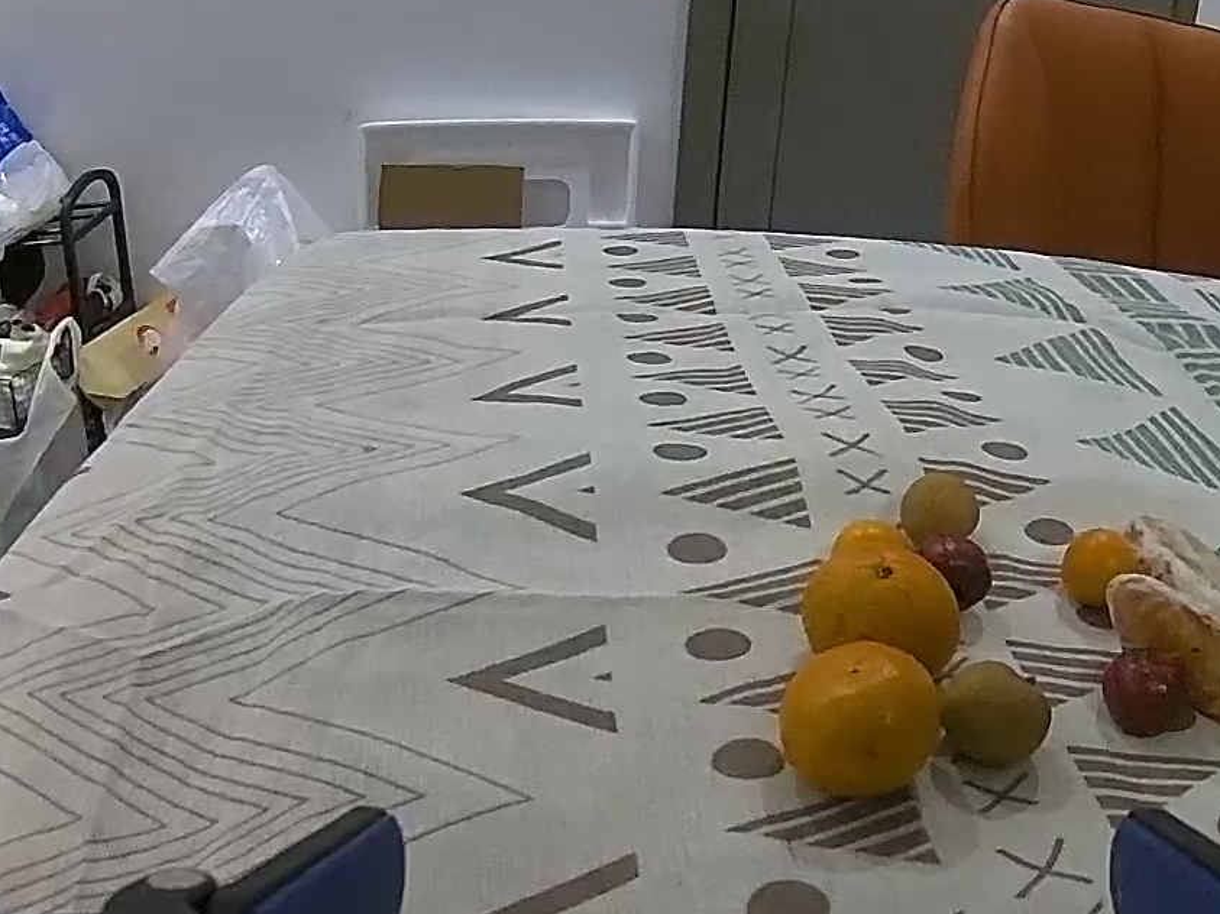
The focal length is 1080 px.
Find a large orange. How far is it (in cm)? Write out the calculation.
Pixel: (858, 707)
Edge pixels: (780, 719), (939, 719)
Size in pixels = 939 − 780 = 159 px
Real size ≈ 3.8 cm
Distance from the camera = focal length × real size ÷ size in pixels = 1080 × 3.8 ÷ 159 = 25.8 cm
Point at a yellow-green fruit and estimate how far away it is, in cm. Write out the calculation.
Pixel: (994, 715)
Edge pixels: (995, 661), (995, 765)
Size in pixels = 765 − 661 = 104 px
Real size ≈ 2.7 cm
Distance from the camera = focal length × real size ÷ size in pixels = 1080 × 2.7 ÷ 104 = 28.0 cm
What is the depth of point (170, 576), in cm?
30.0
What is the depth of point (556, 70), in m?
1.608
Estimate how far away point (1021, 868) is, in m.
0.245
